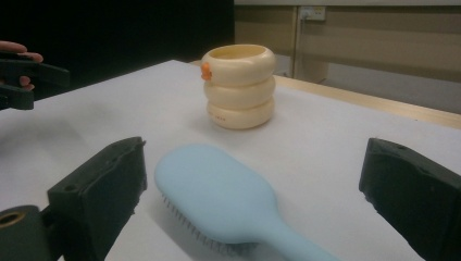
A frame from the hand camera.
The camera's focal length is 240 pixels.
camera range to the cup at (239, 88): 30 centimeters.
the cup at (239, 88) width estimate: 9 centimeters.
